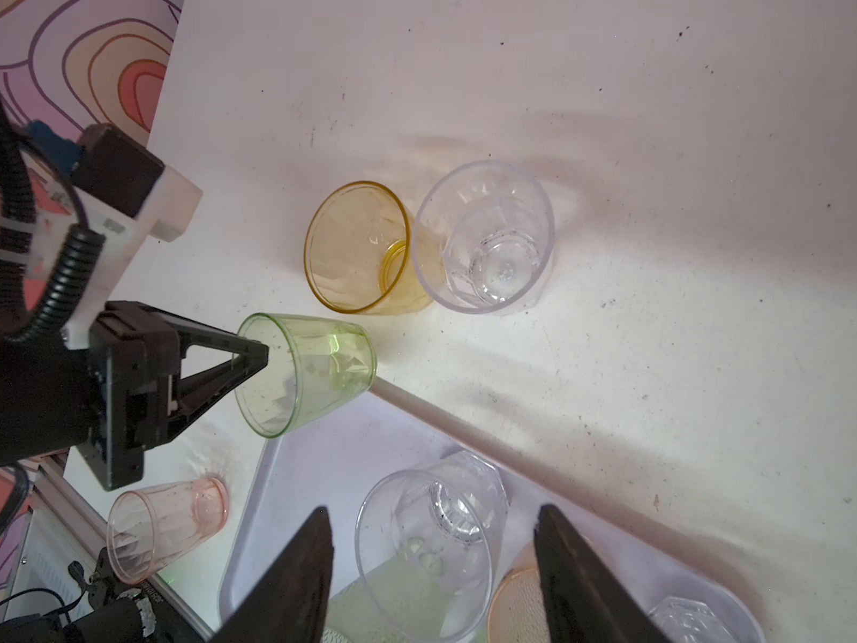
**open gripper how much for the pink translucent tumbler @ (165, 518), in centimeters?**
I'd say 7.1 centimeters.

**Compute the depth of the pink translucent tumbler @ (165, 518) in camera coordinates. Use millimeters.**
Maybe 336 millimeters.

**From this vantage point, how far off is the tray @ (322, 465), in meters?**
0.337 meters, roughly.

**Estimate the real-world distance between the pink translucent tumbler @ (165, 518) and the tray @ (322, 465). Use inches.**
Somewhere around 6.0 inches.

